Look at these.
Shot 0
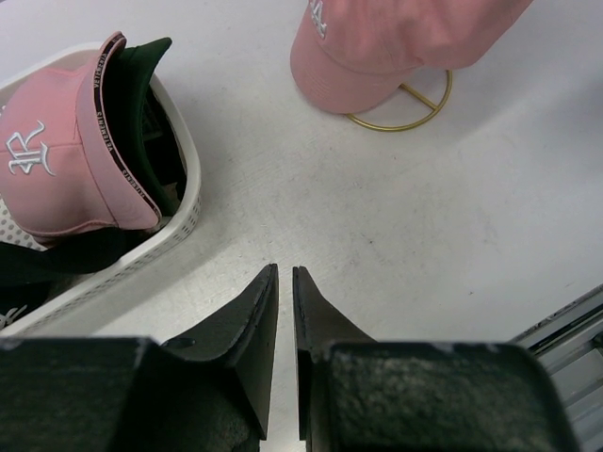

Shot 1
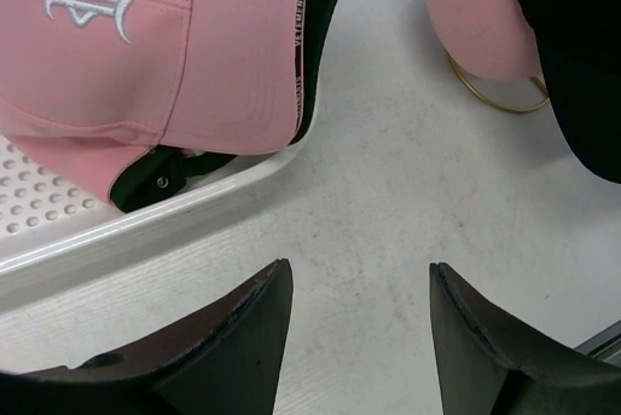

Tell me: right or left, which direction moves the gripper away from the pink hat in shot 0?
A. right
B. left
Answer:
A
